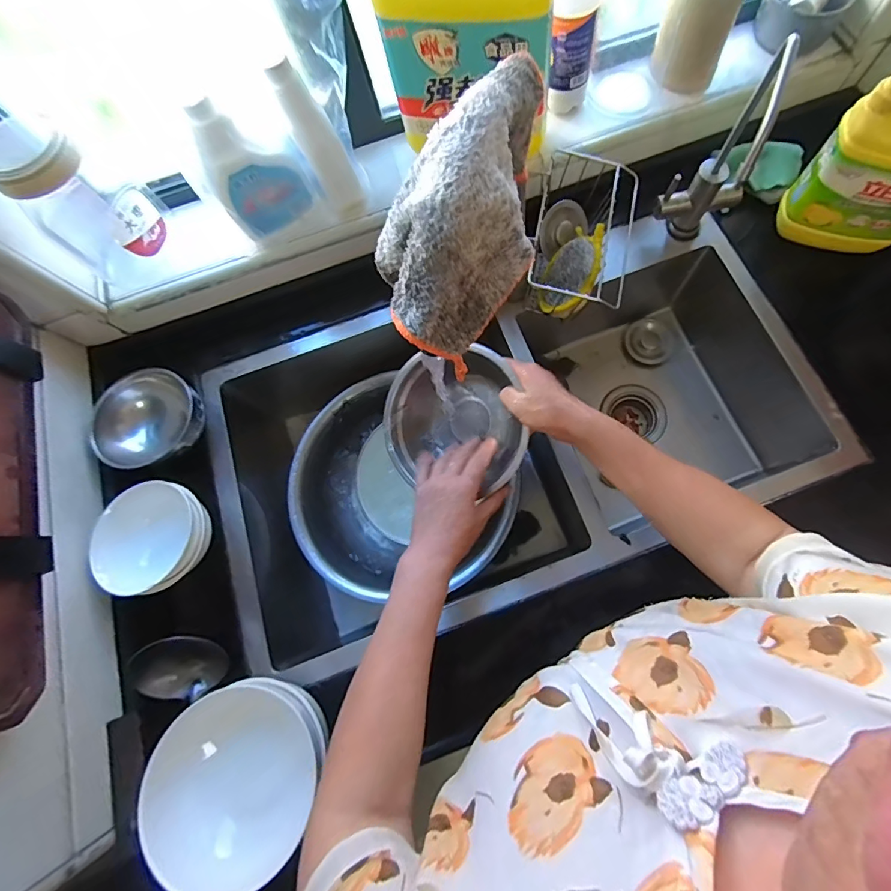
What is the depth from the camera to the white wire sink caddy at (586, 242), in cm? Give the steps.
Edges: (593, 154), (565, 319)
Real size across the line of sight ≈ 21.4 cm
Apparent size = √((593 − 565)² + (319 − 154)²) = 167 px
Focal length ≈ 460 px
Depth = focal length × real size / apparent size = 460 × 21.4 / 167 = 58.9 cm
